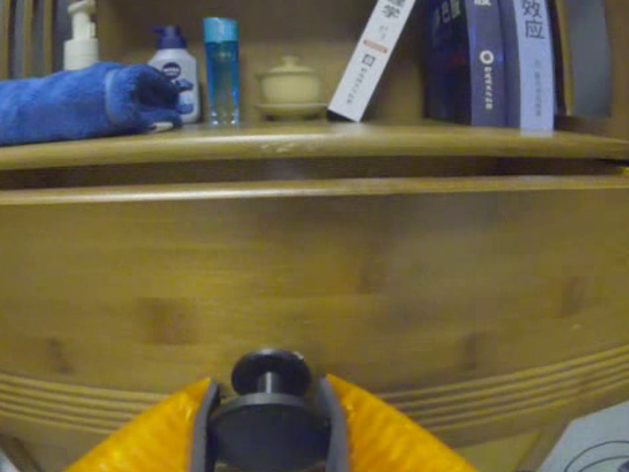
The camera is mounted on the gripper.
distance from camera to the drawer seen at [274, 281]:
5.5 inches.
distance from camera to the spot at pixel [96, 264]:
5.2 inches.
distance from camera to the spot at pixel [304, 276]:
5.5 inches.
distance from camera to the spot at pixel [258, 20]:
21.2 inches.
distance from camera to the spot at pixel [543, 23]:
12.3 inches.
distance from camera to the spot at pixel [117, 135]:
11.3 inches.
